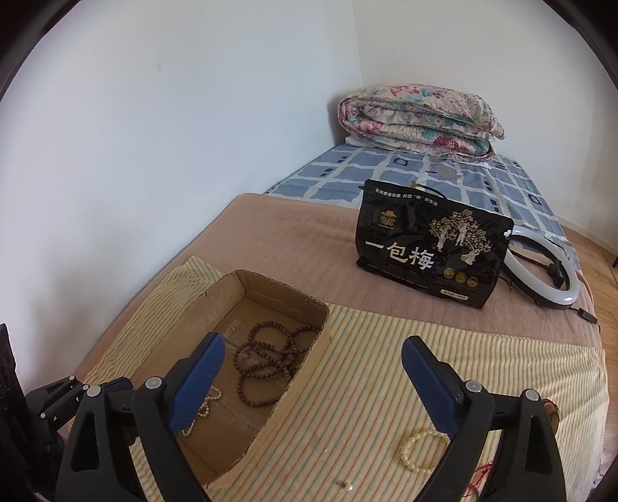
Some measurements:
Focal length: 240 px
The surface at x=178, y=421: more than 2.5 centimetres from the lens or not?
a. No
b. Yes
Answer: b.
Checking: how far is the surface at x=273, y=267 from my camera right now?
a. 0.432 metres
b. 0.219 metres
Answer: a.
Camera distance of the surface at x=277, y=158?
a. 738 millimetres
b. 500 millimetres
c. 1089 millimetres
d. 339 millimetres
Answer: a.
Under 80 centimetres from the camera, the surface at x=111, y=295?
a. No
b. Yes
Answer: b.
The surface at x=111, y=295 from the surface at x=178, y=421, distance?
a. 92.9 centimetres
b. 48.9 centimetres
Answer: b.
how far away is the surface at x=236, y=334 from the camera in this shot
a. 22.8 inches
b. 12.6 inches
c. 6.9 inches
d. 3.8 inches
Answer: b.
